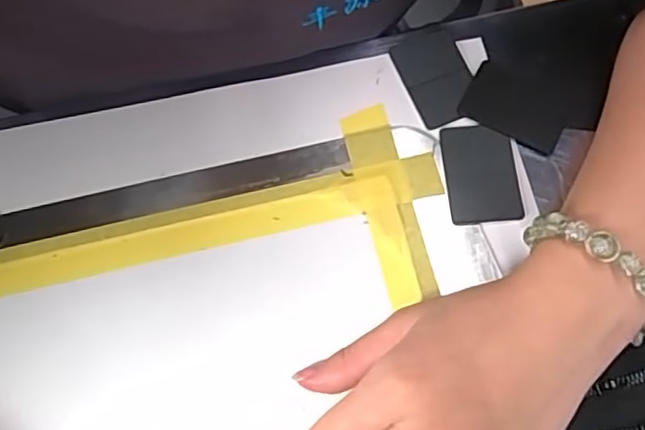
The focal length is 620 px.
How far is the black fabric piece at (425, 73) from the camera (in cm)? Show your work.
Endpoints: (415, 34), (458, 119)
True size ≈ 5.0 cm
Size in the image = √((458 − 415)² + (119 − 34)²) = 95 px
Depth = focal length × true size ÷ size in the image = 620 × 5.0 ÷ 95 = 32.6 cm
